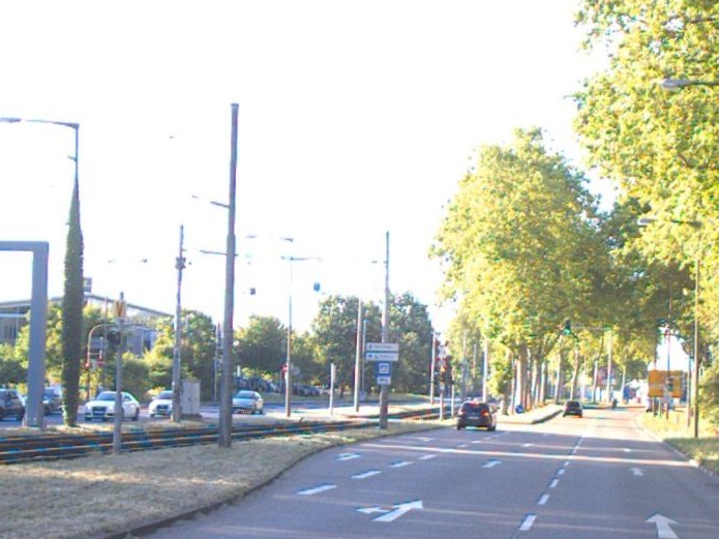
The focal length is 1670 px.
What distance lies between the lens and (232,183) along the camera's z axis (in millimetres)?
41133

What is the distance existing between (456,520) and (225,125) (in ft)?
67.6

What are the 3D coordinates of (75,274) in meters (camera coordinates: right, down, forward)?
(-9.68, 0.19, 57.11)

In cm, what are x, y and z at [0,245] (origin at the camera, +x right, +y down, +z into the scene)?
(-1159, -72, 5416)

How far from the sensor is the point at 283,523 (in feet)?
67.0

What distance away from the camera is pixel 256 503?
24.2m

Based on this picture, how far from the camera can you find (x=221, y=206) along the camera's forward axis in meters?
40.3

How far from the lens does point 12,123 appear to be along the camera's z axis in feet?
190

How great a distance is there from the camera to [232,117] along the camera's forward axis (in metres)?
41.2

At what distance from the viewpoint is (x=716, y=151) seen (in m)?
56.5

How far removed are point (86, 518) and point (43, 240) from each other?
3691 centimetres

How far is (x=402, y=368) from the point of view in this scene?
2777 inches

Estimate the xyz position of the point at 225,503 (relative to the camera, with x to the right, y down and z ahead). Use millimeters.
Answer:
(-1890, 3113, 23245)

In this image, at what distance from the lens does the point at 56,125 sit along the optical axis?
57.7m
